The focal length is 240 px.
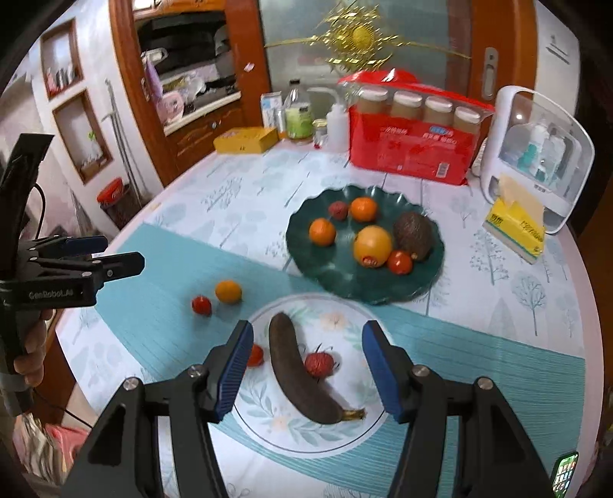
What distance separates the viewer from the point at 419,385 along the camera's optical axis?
6.8cm

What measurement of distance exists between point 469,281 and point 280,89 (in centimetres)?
74.5

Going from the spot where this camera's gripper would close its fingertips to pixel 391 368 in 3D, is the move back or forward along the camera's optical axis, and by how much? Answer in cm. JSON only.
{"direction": "back", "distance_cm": 5.0}

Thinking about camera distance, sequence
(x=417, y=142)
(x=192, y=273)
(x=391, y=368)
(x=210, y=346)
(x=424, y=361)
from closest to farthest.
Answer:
(x=391, y=368) → (x=424, y=361) → (x=210, y=346) → (x=192, y=273) → (x=417, y=142)

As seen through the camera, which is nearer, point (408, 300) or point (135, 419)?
point (135, 419)

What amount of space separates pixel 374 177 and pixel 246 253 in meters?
0.320

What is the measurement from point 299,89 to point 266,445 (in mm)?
732

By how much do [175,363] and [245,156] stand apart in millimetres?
563

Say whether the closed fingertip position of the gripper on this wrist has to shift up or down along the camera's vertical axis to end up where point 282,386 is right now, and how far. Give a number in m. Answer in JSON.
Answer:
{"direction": "down", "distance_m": 0.086}

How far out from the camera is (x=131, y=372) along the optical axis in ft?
0.788

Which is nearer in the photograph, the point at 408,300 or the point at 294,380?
the point at 294,380

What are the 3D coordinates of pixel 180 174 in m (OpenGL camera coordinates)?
(-0.824, 0.577, -1.275)

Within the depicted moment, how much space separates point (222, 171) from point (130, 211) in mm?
1038

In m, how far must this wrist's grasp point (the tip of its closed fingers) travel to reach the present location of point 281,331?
0.129

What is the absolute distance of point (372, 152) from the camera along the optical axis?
0.451 metres

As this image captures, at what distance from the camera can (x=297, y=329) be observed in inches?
10.96

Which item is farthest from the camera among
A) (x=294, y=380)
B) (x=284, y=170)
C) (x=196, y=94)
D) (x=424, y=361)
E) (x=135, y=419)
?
(x=196, y=94)

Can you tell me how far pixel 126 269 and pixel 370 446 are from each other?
281 millimetres

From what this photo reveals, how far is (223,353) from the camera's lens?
89mm

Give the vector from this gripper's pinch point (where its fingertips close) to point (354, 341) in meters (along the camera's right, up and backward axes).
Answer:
(0.054, -0.055, -0.133)

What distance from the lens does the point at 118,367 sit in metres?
0.243

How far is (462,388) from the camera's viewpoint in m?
0.066

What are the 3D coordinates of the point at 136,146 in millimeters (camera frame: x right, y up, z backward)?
(-1077, 737, -1047)

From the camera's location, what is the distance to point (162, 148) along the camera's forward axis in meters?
1.023

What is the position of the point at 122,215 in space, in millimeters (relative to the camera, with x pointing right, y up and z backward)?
(-1132, 297, -1074)

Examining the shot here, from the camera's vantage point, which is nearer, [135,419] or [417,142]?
[135,419]

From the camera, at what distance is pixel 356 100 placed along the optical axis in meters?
0.368
